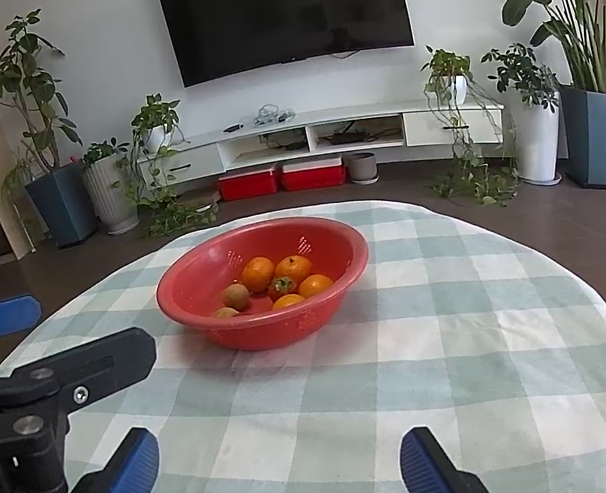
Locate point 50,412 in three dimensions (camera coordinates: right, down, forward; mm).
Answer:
(-62, 37, 77)

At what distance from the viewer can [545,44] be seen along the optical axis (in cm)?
182.2

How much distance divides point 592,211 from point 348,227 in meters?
1.820

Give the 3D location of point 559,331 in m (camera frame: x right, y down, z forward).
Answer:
(0.219, 0.060, 0.284)

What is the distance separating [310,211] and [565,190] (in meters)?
1.869

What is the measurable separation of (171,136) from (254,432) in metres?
2.288

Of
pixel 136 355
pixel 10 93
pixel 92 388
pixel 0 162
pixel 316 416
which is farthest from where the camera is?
pixel 0 162

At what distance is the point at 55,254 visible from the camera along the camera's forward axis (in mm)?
2449

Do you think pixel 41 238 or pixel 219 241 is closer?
pixel 219 241

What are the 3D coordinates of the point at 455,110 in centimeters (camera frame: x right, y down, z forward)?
(75.2, -70.3, 182.1)

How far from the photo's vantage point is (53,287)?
6.338 ft

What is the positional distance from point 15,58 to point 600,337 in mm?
3117

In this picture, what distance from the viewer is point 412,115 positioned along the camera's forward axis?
1896 mm

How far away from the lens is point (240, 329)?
0.975ft

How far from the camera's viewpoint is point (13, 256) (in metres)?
2.691

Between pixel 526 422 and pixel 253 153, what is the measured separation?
2.314 meters

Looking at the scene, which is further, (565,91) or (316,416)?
(565,91)

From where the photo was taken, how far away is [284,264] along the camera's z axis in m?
0.410

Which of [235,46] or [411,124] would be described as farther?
[235,46]

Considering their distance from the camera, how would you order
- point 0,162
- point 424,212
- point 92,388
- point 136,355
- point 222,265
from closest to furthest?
point 92,388
point 136,355
point 222,265
point 424,212
point 0,162

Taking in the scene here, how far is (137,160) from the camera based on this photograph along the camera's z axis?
2227mm

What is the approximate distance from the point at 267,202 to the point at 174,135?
2.465 feet

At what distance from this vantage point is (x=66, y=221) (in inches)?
93.26
